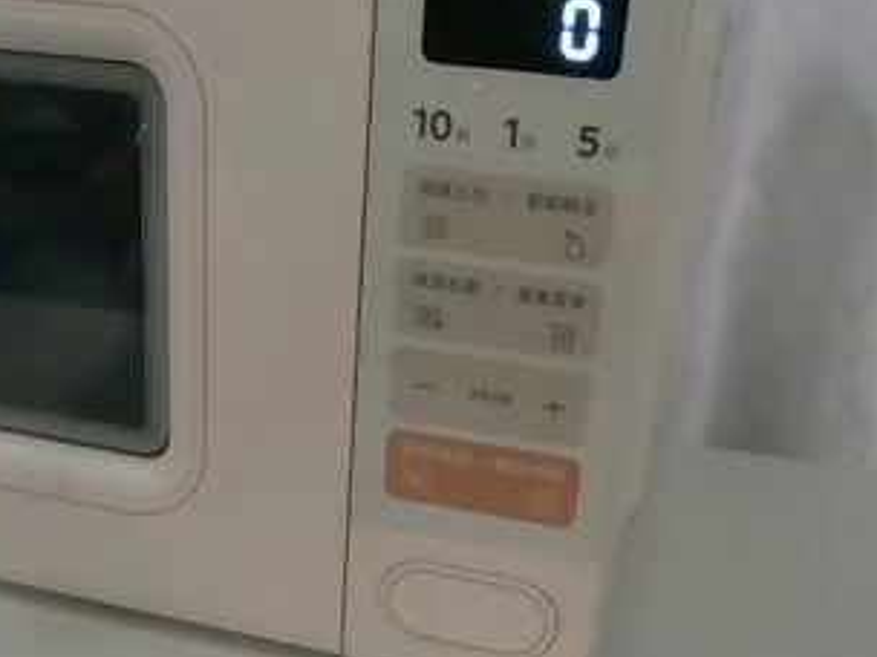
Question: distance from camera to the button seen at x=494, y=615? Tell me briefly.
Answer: I'd say 35.8 centimetres.

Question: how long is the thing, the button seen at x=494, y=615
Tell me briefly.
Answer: close to 5.6 centimetres

